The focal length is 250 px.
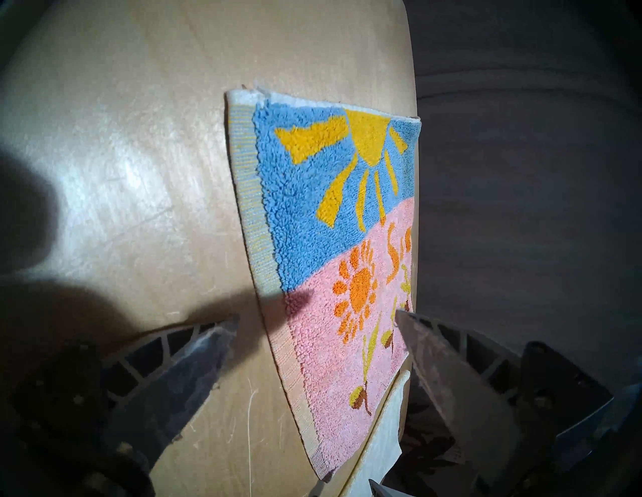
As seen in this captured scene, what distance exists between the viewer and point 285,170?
124 millimetres

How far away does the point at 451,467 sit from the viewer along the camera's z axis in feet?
3.254

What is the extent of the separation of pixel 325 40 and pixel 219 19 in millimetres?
95

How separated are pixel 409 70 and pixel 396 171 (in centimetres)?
21.1

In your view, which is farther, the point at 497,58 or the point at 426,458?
the point at 426,458

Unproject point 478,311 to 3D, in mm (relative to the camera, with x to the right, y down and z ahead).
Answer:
(707, 282, 999)

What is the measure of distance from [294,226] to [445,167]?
3.125 ft

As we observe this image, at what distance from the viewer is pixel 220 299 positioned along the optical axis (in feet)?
0.357

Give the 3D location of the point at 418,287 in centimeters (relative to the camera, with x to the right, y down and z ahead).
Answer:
(47.8, 19.2, 112.2)

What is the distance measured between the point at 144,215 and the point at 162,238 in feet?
0.034

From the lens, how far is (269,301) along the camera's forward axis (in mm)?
133

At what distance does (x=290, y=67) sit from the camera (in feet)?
0.426

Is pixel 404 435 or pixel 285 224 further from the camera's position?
pixel 404 435

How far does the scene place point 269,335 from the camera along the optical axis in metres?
0.137

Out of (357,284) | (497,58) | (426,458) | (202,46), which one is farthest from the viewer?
(426,458)

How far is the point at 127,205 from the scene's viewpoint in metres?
0.073

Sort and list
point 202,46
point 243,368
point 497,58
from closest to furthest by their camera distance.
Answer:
1. point 202,46
2. point 243,368
3. point 497,58

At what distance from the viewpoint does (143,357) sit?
68 millimetres

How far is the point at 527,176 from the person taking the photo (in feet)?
2.438

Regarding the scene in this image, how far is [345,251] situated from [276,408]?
12.0 cm

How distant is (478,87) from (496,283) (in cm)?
74.6

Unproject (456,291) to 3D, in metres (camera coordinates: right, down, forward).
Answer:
(0.615, 0.194, 1.027)

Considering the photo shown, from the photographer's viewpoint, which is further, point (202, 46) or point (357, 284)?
point (357, 284)
